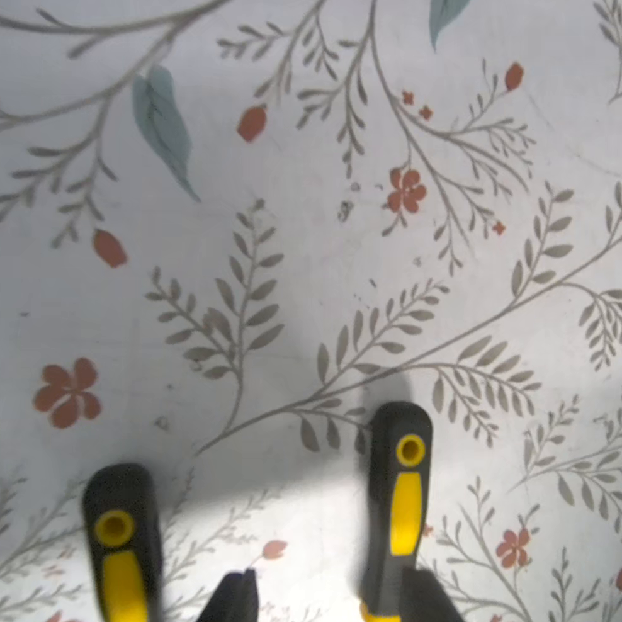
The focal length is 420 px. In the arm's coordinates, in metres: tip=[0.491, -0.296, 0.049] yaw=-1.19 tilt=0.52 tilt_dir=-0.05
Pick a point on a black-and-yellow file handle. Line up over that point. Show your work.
Black-and-yellow file handle: pixel (400, 446)
Spot straight below the gripper: (300, 541)
Offset right in the image ≈ 0.025 m
Offset up in the image ≈ 0.028 m
Image right, in the arm's axes = (cos(yaw), sin(yaw)) = (cos(-1.19), sin(-1.19)) = (0.372, -0.928)
Image up, in the arm's axes = (-sin(yaw), cos(yaw)) = (0.928, 0.372)
Move = offset right × image right + offset up × image up = 0.025 × (0.372, -0.928) + 0.028 × (0.928, 0.372) = (0.035, -0.013) m
New position = tip + move = (0.491, -0.296) + (0.035, -0.013) = (0.526, -0.309) m
Distance to move = √(0.035² + (-0.013)²) = 0.037 m
Lined up to begin with (within 0.02 m)? 0.037 ≥ 0.02, so no
